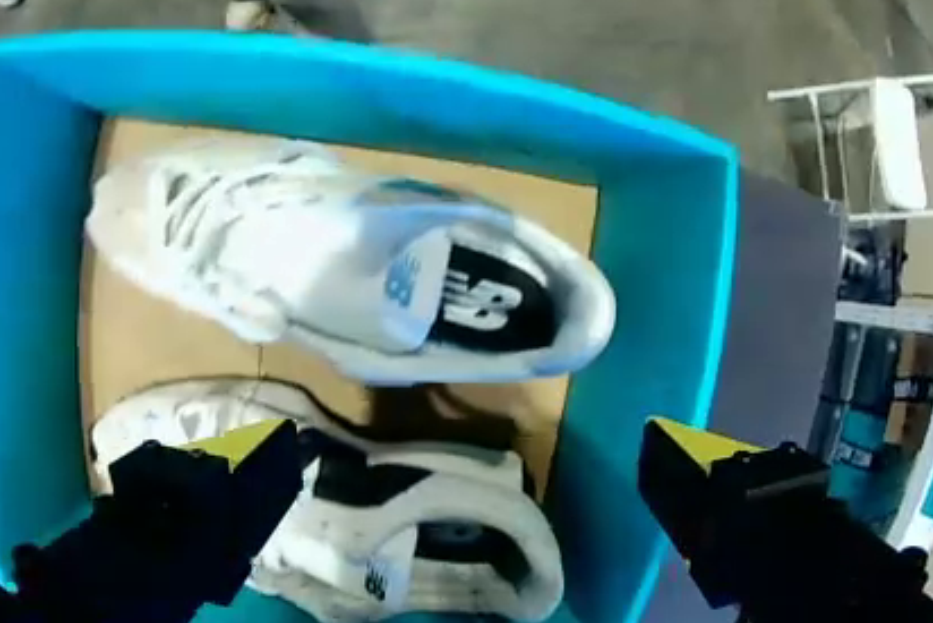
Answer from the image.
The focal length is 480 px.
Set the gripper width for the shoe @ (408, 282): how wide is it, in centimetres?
In reality, the shoe @ (408, 282) is 8.1 centimetres wide.
